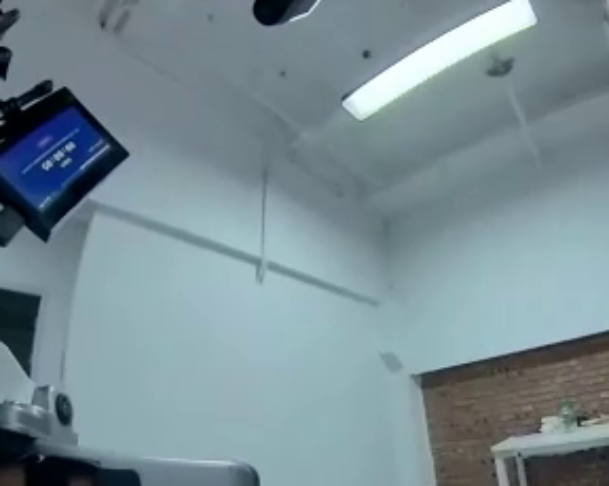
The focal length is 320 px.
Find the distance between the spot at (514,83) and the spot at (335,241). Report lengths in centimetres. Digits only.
196
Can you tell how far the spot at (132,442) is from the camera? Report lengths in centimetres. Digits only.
132
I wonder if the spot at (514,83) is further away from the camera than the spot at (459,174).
no
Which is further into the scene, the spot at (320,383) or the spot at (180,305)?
spot at (320,383)
